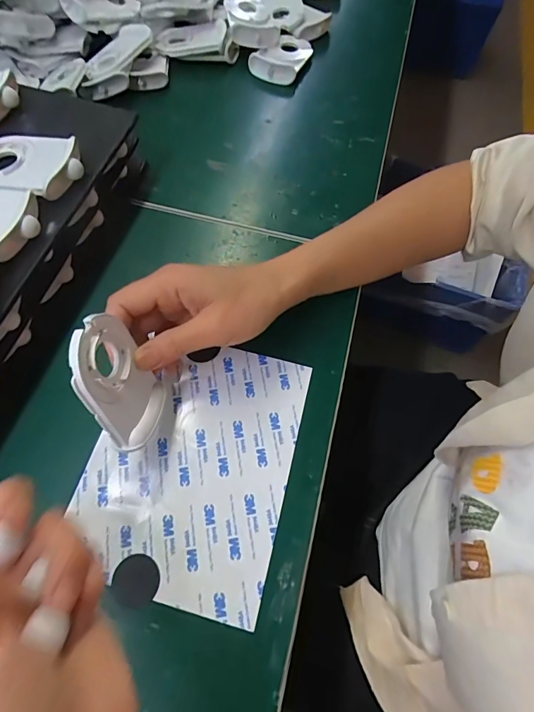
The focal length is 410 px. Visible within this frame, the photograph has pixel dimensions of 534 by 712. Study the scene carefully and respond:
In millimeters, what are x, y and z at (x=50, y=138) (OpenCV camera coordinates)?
(-174, -176, 318)

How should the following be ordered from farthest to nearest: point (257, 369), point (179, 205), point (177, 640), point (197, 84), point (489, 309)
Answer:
point (489, 309), point (197, 84), point (179, 205), point (257, 369), point (177, 640)

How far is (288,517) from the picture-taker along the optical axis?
0.279m

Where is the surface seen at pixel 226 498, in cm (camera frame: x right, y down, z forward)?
(-2.8, 9.6, 28.3)

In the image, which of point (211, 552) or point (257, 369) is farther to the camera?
point (257, 369)

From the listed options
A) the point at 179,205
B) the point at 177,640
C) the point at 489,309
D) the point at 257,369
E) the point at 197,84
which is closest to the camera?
the point at 177,640

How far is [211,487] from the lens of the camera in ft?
0.938

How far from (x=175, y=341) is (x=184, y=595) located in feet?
0.518

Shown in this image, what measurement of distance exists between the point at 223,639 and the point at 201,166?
401mm

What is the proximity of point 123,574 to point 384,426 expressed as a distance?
0.327 m

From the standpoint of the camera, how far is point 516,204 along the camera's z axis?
0.947 feet

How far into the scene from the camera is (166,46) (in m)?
0.470

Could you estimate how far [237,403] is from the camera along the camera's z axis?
30.9cm

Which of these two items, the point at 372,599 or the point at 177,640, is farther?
the point at 372,599

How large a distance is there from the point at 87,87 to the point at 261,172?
218 mm

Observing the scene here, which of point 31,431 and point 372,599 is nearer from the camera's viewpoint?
point 31,431

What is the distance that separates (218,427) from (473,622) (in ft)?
0.621

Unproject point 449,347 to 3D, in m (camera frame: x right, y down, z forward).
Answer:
(0.546, -0.026, 1.217)

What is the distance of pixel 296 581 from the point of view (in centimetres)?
26.6

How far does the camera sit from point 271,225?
37.9 cm

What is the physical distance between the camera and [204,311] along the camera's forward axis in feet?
0.865

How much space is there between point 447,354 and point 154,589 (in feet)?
3.827

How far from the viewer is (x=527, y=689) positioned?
19.9 centimetres
